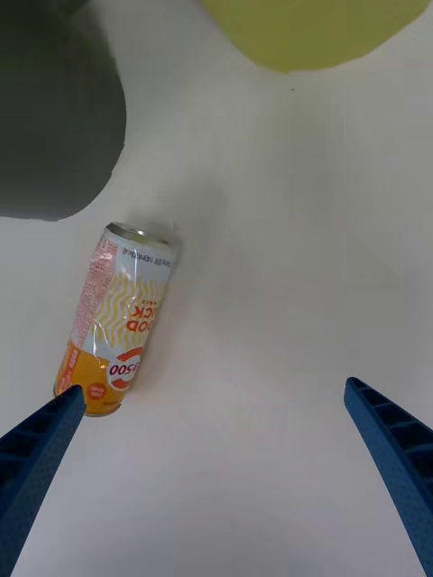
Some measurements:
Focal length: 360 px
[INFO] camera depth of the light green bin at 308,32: 7.3 in
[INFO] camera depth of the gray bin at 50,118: 8.6 in
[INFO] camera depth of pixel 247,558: 9.7 in
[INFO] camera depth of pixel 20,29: 7.4 in
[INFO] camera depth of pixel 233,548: 9.8 in
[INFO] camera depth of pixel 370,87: 8.3 in
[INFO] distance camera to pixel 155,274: 9.2 in
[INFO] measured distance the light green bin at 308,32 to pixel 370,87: 2.1 in
